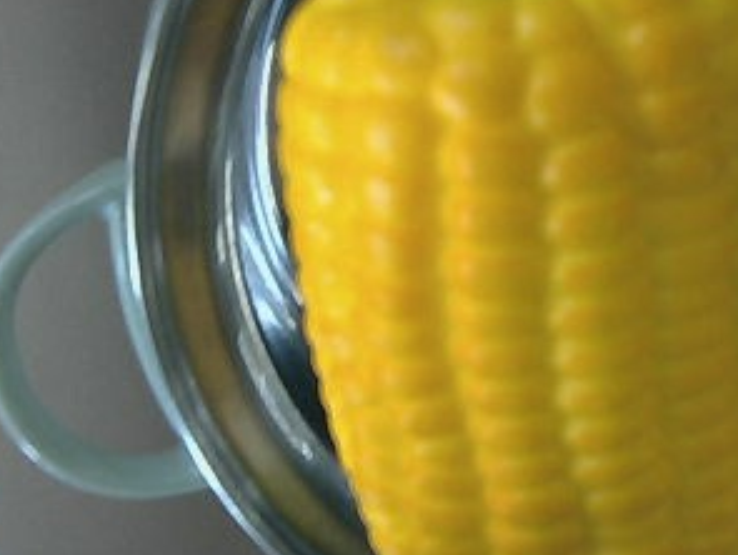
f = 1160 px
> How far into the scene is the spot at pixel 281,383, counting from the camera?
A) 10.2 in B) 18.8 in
A
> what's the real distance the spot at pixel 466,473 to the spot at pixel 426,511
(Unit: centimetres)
0.7 cm.
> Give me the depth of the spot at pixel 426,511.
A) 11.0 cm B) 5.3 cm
A
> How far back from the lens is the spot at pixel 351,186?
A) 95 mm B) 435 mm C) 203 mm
A
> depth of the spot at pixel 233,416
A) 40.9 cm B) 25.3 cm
B
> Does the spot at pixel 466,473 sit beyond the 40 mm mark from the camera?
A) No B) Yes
B
